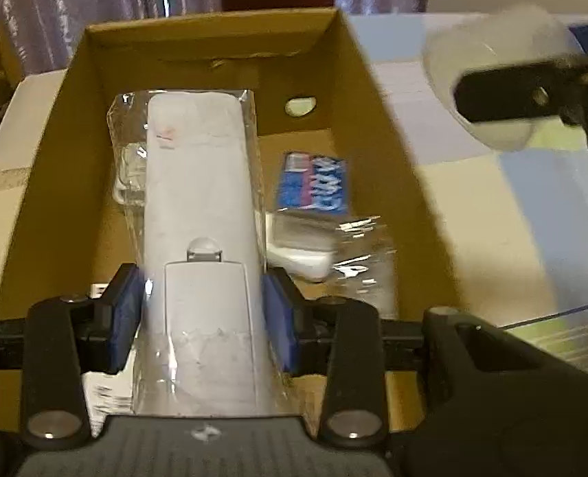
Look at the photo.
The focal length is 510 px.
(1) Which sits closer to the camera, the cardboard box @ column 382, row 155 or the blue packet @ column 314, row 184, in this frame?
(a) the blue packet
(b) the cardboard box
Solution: b
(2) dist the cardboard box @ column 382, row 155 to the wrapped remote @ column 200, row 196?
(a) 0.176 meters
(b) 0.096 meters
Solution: a
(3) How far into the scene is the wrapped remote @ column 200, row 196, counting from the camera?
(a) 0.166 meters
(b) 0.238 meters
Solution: a
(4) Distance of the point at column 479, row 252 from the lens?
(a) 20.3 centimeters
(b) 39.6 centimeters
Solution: b
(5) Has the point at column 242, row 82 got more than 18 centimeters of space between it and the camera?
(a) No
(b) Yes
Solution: b
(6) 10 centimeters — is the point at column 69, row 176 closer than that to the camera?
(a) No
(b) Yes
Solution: a
